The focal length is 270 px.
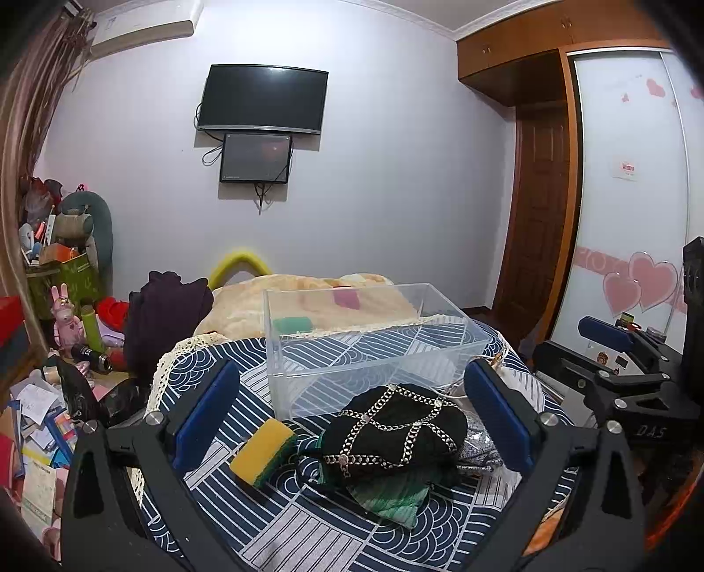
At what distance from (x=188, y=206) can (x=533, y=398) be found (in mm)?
1707

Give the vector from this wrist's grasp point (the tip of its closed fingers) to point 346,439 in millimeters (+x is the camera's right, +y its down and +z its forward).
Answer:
(-4, 83, 52)

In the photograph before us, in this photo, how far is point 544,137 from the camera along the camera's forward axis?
1554 mm

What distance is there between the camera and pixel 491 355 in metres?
0.36

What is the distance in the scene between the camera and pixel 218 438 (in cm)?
21.3

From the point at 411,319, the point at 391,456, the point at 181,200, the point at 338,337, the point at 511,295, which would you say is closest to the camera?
the point at 391,456

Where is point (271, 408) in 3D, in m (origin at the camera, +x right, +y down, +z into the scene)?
(-0.089, 0.135, 0.265)

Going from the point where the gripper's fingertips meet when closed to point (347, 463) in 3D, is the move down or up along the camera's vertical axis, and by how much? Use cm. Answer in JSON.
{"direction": "down", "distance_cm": 9.4}

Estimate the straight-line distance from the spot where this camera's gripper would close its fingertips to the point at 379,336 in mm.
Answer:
281

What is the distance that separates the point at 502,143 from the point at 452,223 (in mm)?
976

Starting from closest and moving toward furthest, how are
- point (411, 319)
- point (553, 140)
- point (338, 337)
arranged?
point (338, 337) → point (411, 319) → point (553, 140)

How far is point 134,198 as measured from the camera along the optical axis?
1167 millimetres

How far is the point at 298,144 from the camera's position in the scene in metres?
1.43

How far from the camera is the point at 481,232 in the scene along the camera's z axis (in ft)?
6.92

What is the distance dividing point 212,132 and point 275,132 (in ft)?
1.25

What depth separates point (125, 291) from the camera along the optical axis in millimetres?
1300

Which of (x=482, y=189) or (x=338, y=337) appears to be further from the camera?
(x=482, y=189)

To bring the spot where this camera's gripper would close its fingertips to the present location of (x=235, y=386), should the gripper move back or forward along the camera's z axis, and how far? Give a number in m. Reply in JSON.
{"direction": "back", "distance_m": 0.031}

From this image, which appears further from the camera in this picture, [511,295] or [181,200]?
[511,295]

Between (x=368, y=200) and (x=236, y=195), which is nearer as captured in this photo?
(x=236, y=195)

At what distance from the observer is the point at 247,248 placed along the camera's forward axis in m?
1.54

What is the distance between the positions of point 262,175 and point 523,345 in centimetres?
201.1

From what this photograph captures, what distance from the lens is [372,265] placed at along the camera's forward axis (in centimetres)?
186.6

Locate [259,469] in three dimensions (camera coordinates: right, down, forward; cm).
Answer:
(-7.5, 14.8, 17.1)

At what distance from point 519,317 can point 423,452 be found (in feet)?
7.48

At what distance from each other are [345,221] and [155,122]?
1.41 meters

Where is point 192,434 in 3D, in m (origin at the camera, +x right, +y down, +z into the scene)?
(-0.050, 0.047, 0.064)
